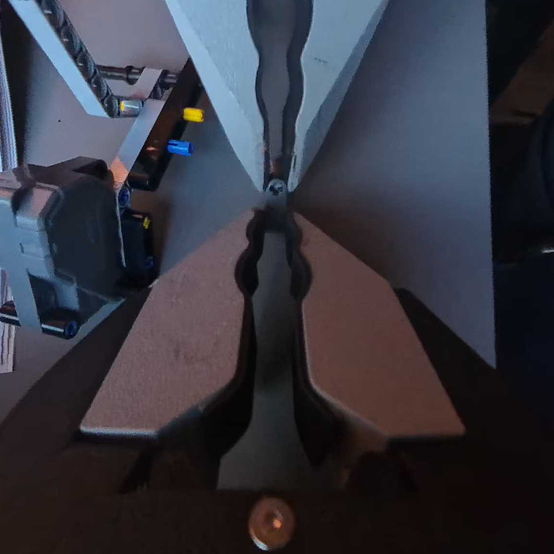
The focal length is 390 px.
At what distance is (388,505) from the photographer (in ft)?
0.177

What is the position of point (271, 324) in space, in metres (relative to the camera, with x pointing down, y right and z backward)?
(0.017, -0.002, -0.150)

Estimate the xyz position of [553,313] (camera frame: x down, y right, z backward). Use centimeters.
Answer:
(1.7, 13.7, -19.5)

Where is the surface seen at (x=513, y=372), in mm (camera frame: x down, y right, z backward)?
(51, 129, -217)

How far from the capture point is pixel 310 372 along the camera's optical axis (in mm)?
76

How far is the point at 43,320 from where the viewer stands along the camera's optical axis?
0.120 m

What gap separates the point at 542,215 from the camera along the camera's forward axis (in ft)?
0.667

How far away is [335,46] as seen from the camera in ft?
0.355

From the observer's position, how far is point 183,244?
155 mm

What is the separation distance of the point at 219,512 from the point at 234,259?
0.063 m

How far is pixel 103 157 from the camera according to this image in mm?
162

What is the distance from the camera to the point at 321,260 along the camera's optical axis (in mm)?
105

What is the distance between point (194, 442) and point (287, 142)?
96 millimetres

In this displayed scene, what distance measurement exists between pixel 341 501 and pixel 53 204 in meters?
0.098

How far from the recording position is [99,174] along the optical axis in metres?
0.128
